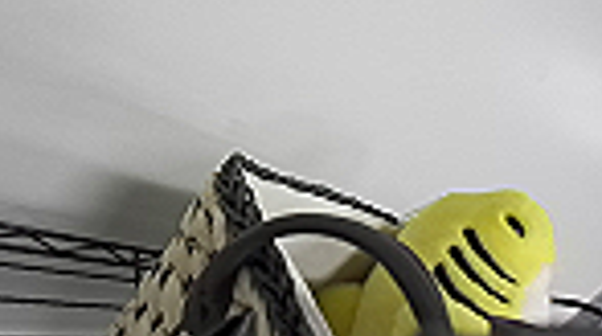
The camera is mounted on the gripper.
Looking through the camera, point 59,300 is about 0.429 metres away.
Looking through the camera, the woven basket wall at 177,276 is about 0.210 metres away.
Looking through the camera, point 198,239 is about 0.205 metres away.
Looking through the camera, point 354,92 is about 0.431 metres away.
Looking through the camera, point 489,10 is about 0.440 metres away.
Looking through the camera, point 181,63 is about 0.337 metres away.
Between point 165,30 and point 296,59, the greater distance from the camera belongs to point 296,59.
